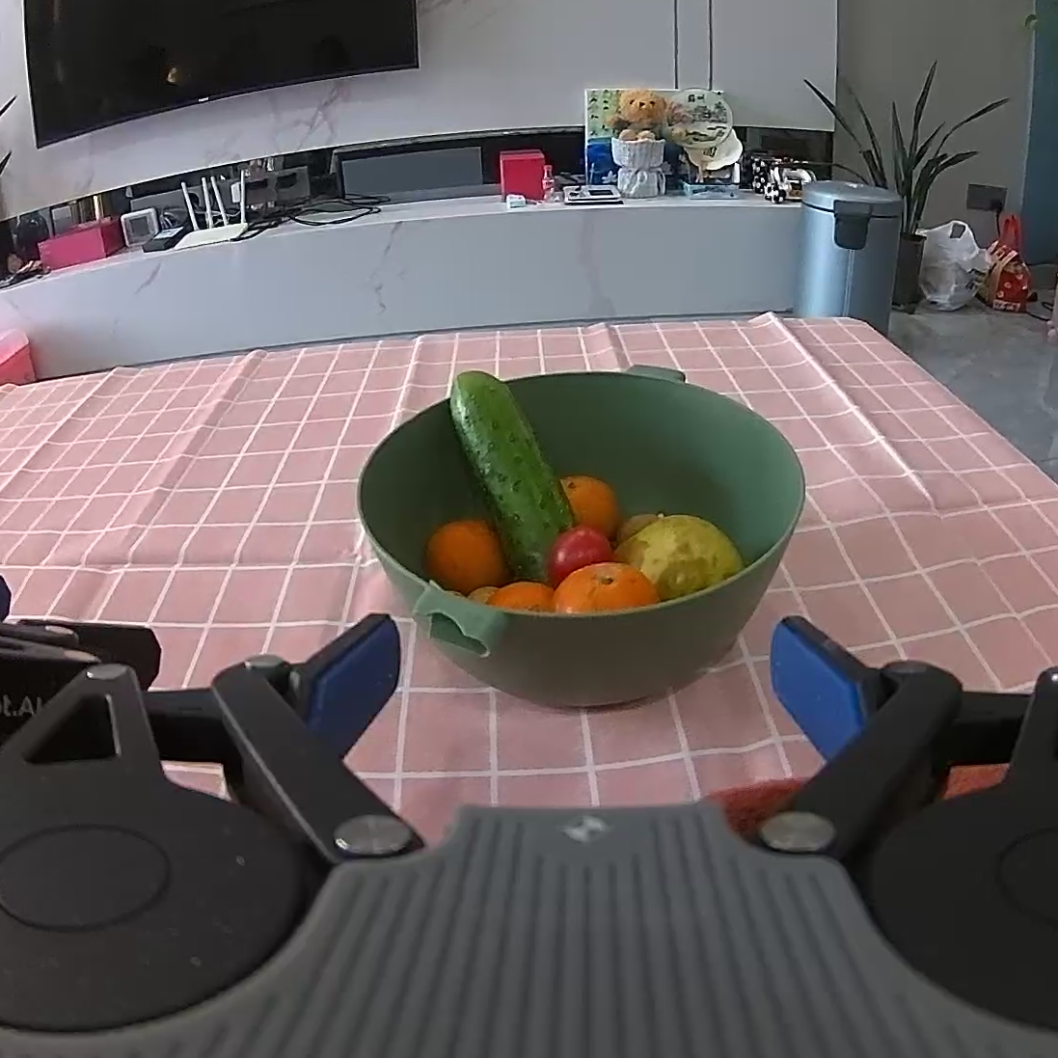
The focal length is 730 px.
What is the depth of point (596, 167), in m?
1.911
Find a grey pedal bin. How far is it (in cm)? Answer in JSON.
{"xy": [848, 249], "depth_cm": 151.2}
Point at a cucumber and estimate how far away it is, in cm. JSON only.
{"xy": [510, 471], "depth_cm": 33.8}
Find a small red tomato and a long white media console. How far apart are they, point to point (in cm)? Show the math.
Small red tomato: at (581, 550), depth ≈ 29.9 cm
Long white media console: at (407, 258), depth ≈ 175.4 cm
Difference across the image ≈ 69.8 cm
Depth difference = 175.4 − 29.9 = 145.5 cm
Total distance = √(difference across the image² + depth difference²) = √(69.8² + 145.5²) = 161.4 cm
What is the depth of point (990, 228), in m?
2.136
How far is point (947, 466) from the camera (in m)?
0.459
